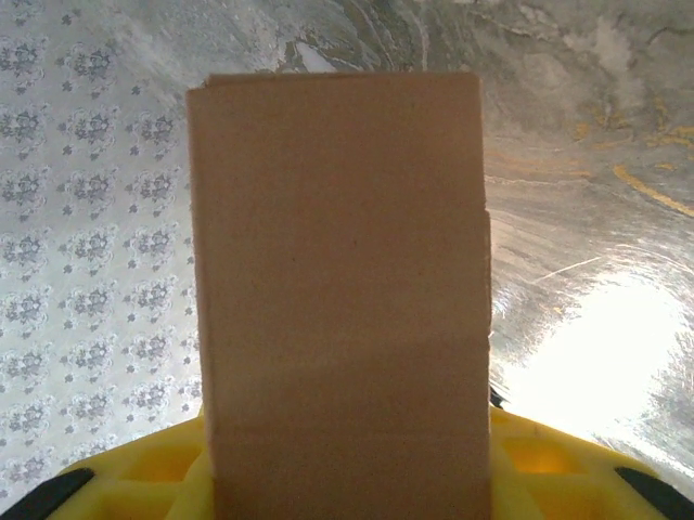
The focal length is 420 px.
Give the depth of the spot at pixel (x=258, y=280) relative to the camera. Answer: Maybe 2.4 inches.
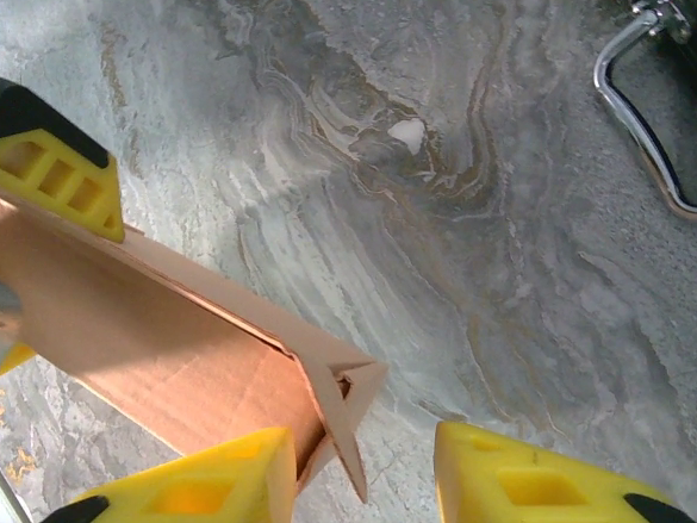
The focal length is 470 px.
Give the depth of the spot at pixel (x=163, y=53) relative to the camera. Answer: Maybe 12.1 inches.
